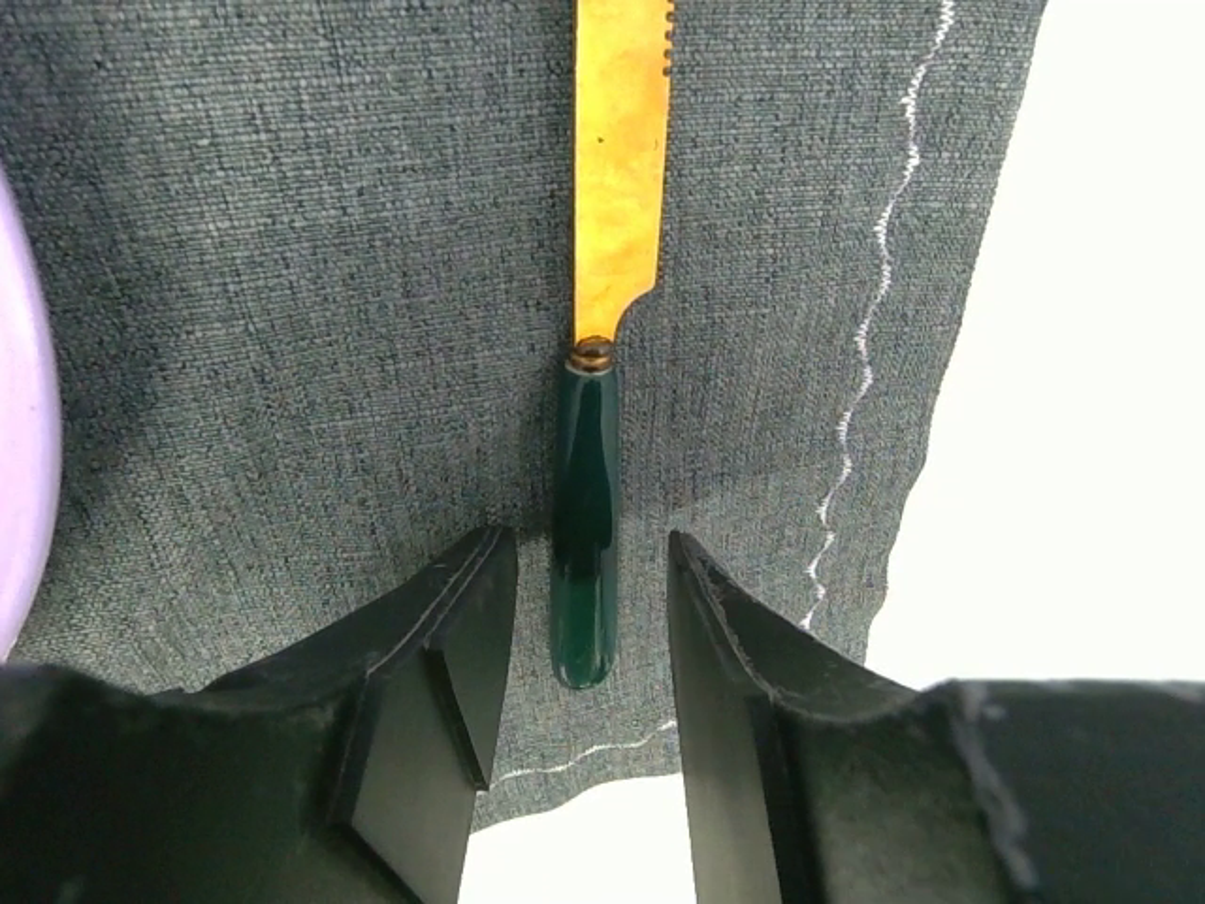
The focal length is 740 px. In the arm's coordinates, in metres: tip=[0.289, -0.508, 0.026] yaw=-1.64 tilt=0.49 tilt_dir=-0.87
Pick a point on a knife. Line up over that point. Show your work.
Knife: at (584, 513)
Where the gripper would land: (587, 538)
Gap right in the image ≈ 0.000 m
Gap up in the image ≈ 0.006 m
Image right, in the arm's axes = (cos(yaw), sin(yaw)) = (cos(-1.64), sin(-1.64)) = (-0.069, -0.998)
Image up, in the arm's axes = (-sin(yaw), cos(yaw)) = (0.998, -0.069)
Move = gap right × image right + gap up × image up = 0.000 × (-0.069, -0.998) + 0.006 × (0.998, -0.069) = (0.006, 0.000) m
Target = tip + move = (0.289, -0.508) + (0.006, 0.000) = (0.295, -0.508) m
Distance to move = √(0.006² + 0.000²) = 0.006 m
Lined up already (within 0.02 m)? 0.006 < 0.02, so yes
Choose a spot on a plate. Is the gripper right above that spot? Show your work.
Plate: at (17, 432)
Where the gripper would land: (587, 538)
Gap right in the image ≈ -0.077 m
Gap up in the image ≈ 0.051 m
Image right, in the arm's axes = (cos(yaw), sin(yaw)) = (cos(-1.64), sin(-1.64)) = (-0.069, -0.998)
Image up, in the arm's axes = (-sin(yaw), cos(yaw)) = (0.998, -0.069)
Move = gap right × image right + gap up × image up = -0.077 × (-0.069, -0.998) + 0.051 × (0.998, -0.069) = (0.056, 0.073) m
Target = tip + move = (0.289, -0.508) + (0.056, 0.073) = (0.345, -0.435) m
Distance to move = √(0.056² + 0.073²) = 0.092 m
Lined up (within 0.02 m)? 0.092 ≥ 0.02, so no
